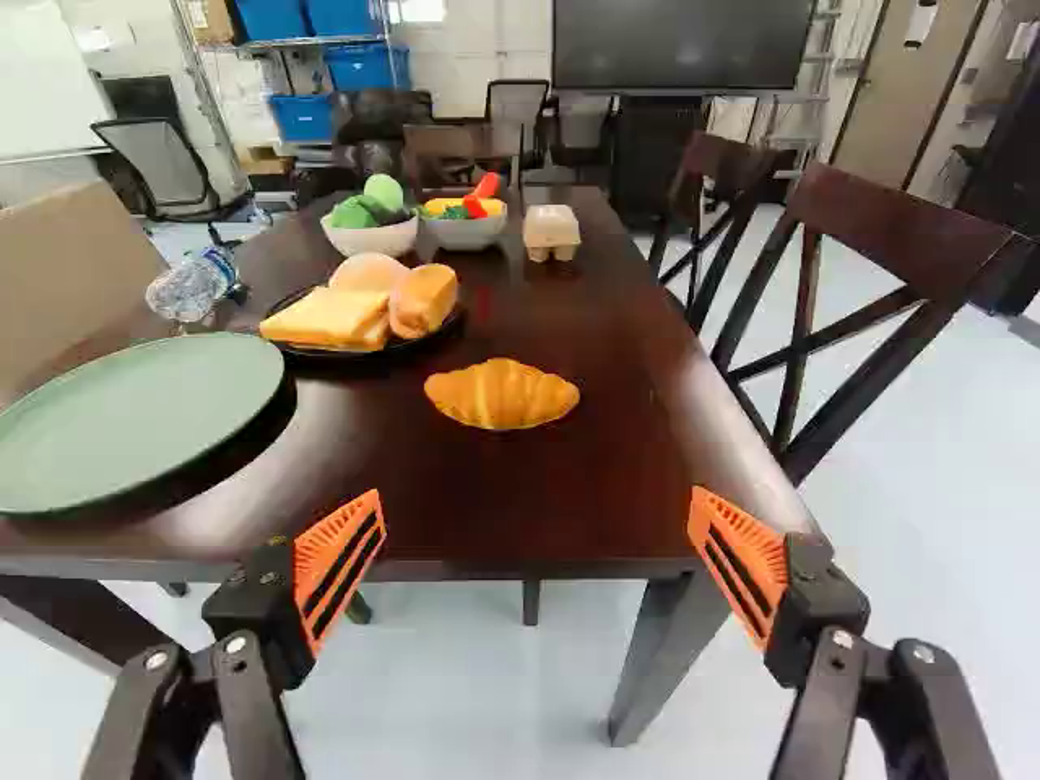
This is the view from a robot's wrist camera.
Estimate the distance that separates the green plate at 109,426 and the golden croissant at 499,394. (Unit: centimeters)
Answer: 36.2 centimeters.
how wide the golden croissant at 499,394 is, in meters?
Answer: 0.065 meters.
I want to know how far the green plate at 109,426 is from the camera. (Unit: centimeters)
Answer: 34.9 centimeters.
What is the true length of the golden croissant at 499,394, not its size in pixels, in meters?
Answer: 0.141 meters.
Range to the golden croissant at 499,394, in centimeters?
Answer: 33.6 centimeters.
